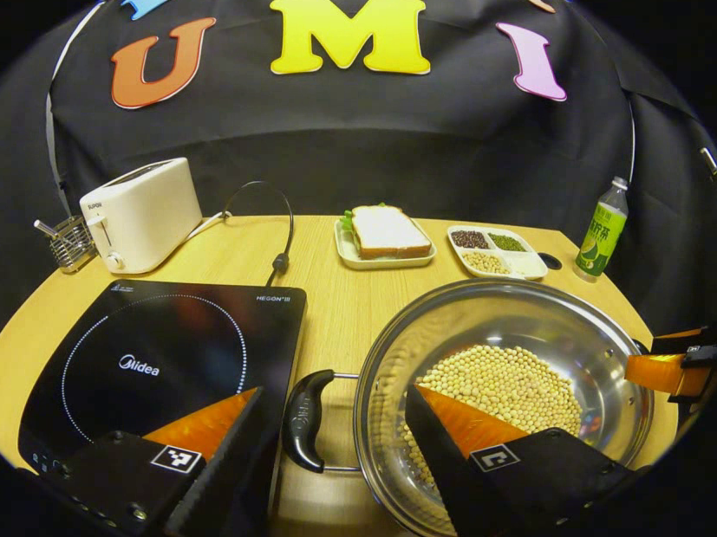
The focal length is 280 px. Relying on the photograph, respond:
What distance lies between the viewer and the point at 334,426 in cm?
18.2

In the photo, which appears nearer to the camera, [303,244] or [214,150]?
[303,244]

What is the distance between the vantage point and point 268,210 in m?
0.573

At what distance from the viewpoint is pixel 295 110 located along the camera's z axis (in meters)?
0.469

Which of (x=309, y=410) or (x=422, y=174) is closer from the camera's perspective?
(x=309, y=410)

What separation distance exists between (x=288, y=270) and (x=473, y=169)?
0.484 m

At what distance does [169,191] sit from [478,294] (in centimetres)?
46.6

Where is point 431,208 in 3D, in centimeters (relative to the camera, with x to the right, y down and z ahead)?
(17.0, -15.9, 61.4)

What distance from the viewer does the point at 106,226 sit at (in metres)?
0.264

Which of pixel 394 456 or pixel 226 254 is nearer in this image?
pixel 394 456

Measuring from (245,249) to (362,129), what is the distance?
358 millimetres

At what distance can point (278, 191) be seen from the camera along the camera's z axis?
562mm

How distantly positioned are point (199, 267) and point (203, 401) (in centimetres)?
27.2

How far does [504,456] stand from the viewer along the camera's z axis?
6.4cm

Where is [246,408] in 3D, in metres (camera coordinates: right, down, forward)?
(-0.055, 0.079, 0.113)

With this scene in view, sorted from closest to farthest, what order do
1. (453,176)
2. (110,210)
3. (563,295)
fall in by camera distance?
1. (563,295)
2. (110,210)
3. (453,176)

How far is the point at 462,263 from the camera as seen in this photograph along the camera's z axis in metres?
0.389

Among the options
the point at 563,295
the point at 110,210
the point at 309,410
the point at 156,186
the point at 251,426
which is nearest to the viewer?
the point at 251,426

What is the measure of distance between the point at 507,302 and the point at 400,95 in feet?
1.640

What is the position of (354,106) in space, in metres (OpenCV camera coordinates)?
(-0.003, -0.373, 0.474)

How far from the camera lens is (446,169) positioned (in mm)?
558

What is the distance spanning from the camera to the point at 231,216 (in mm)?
522

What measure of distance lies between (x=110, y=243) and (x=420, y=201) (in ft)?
1.994
